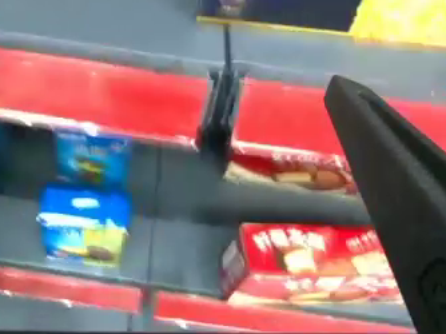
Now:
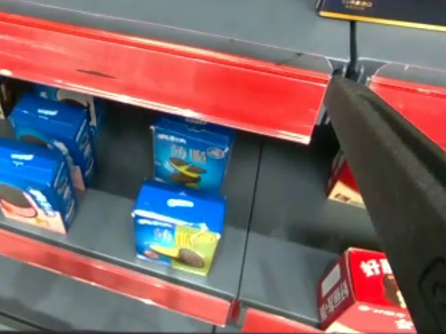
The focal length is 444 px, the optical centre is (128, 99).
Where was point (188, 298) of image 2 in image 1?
[101, 291]
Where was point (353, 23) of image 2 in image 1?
[226, 27]
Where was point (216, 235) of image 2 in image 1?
[122, 229]
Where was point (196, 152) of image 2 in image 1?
[98, 148]
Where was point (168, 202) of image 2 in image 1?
[74, 202]
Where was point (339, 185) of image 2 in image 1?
[233, 165]
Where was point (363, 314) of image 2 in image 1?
[258, 282]
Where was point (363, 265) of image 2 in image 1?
[255, 237]
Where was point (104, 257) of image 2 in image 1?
[15, 263]
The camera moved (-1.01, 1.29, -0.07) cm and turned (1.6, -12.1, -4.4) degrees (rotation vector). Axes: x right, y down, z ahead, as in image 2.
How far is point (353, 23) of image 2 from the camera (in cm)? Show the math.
In image 1: (226, 27)
Lens distortion: small
Corrected for the turn = (226, 27) rotated by (-1.6, 12.1, 4.4) degrees = (335, 47)
Shift in y = 47 - 23 = 24 px
Pixels from centre = 47 - 99 = -52 px
Depth = (focal length * move down - pixels from centre * move ahead) / shift = (444 * 1.29 - (-52) * (-0.07)) / 24 = (572.76 - 3.64) / 24 = 569.12 / 24 = 23.7 cm
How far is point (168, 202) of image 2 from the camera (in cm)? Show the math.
In image 1: (74, 202)
Lens distortion: small
Corrected for the turn = (74, 202) rotated by (-1.6, 12.1, 4.4) degrees = (160, 214)
Shift in y = 214 - 202 = 12 px
Pixels from centre = 214 - 99 = 115 px
Depth = (focal length * move down - pixels from centre * move ahead) / shift = (444 * 1.29 - 115 * (-0.07)) / 12 = (572.76 - (-8.05)) / 12 = 580.81 / 12 = 48.4 cm
